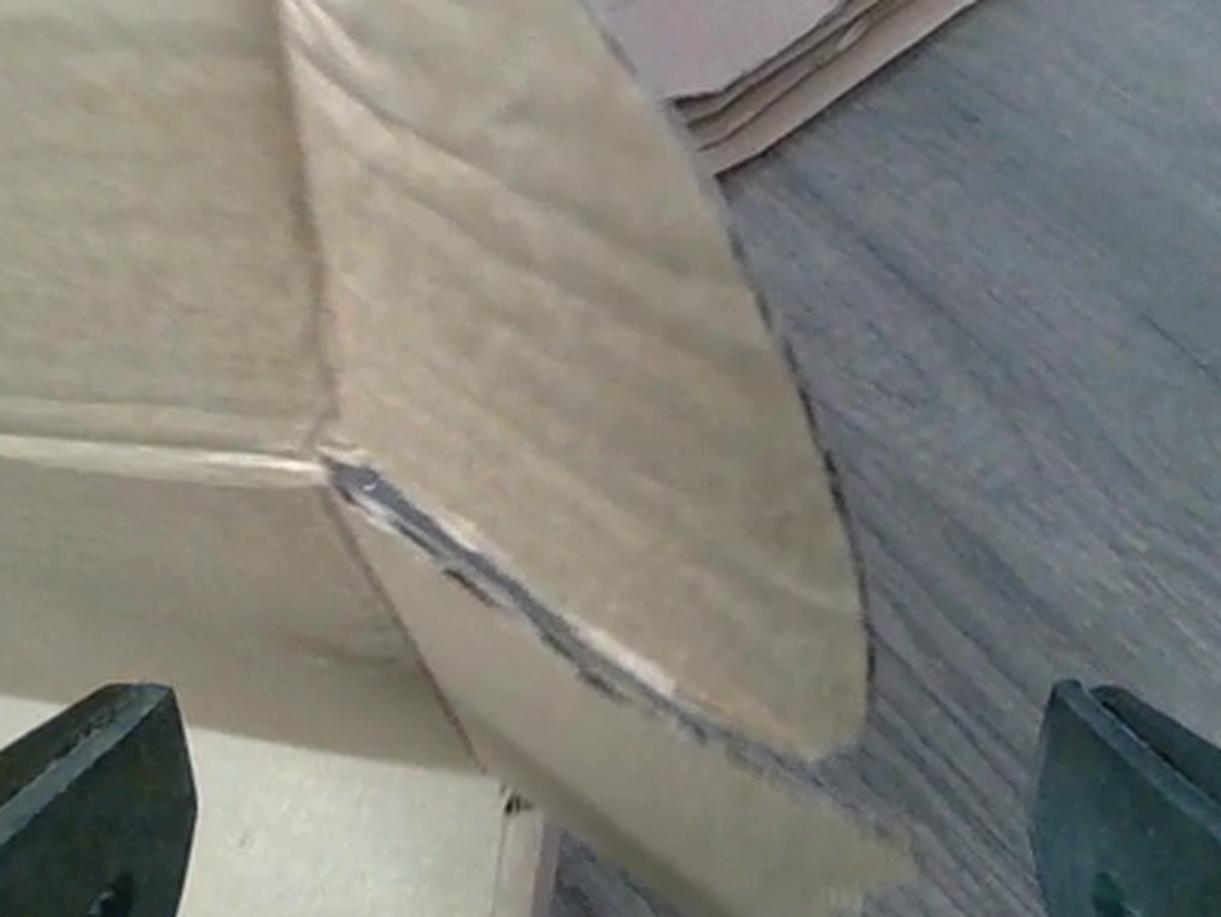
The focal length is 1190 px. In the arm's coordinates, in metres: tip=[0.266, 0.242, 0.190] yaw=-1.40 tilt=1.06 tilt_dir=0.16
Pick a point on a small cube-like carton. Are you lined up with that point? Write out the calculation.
Small cube-like carton: at (177, 268)
Where the gripper would land if lowered straight down: (612, 755)
Error right in the picture: about -0.028 m
Error up in the picture: about 0.017 m
Picture right, in the arm's axes = (cos(yaw), sin(yaw)) = (cos(-1.40), sin(-1.40)) = (0.170, -0.985)
Picture up, in the arm's axes = (-sin(yaw), cos(yaw)) = (0.985, 0.170)
Move = error right * picture right + error up * picture up = -0.028 * (0.170, -0.985) + 0.017 * (0.985, 0.170) = (0.012, 0.030) m
Target = tip + move = (0.266, 0.242) + (0.012, 0.030) = (0.278, 0.272) m
Distance to move = sqrt(0.012^2 + 0.030^2) = 0.032 m
Lined up (within 0.02 m)? 0.032 >= 0.02, so no
